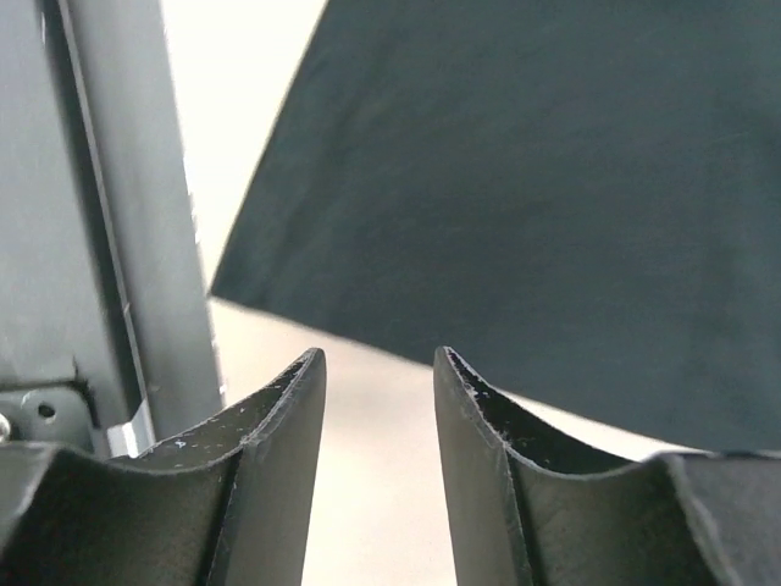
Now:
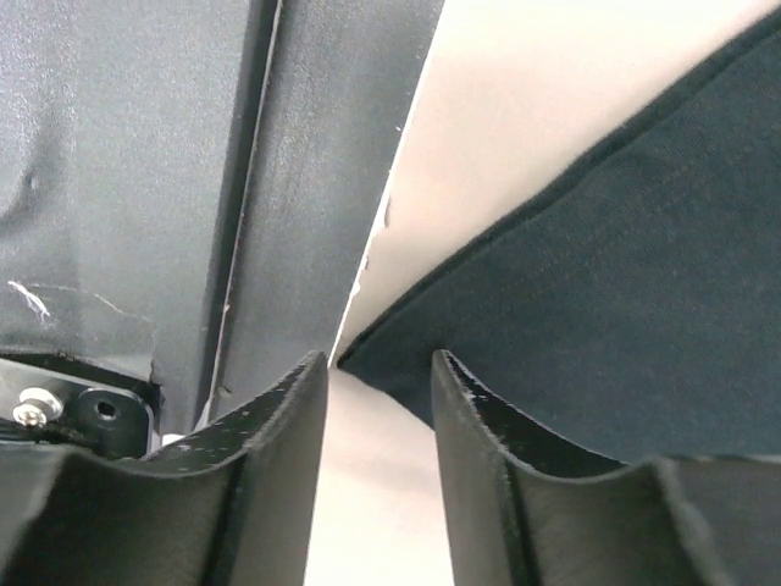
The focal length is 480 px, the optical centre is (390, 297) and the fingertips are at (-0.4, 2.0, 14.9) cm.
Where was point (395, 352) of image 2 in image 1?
[244, 264]
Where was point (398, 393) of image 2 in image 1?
[259, 301]
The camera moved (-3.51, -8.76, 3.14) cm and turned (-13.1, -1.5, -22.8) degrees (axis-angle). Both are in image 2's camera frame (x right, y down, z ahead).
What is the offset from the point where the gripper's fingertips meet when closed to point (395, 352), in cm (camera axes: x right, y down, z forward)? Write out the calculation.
Match in image 1: (244, 264)
Lens distortion: small
With the camera's turn undone = (244, 264) rotated by (13.1, 1.5, 22.8) degrees = (297, 98)
Shift in y = 98 - 352 = -254 px
Pixels from centre = 98 - 297 = -199 px
Depth = (focal length * move down - pixels from centre * move ahead) / shift = (480 * (-8.76) - (-199) * 3.14) / (-254) = (-4204.8 - (-624.86)) / (-254) = -3579.94 / (-254) = 14.1 cm
Right of the camera = (x - centre x) * depth / focal length = (395 - 390) * 14.1 / 480 = 0.1 cm
Down from the camera = (y - centre y) * depth / focal length = (352 - 297) * 14.1 / 480 = 1.6 cm
From the fingertips = (right, down, depth) - fingertips = (0.1, 1.6, 14.1) - (-0.4, 2.0, 14.9) = (0.5, -0.4, -0.8) cm
Between the fingers? yes
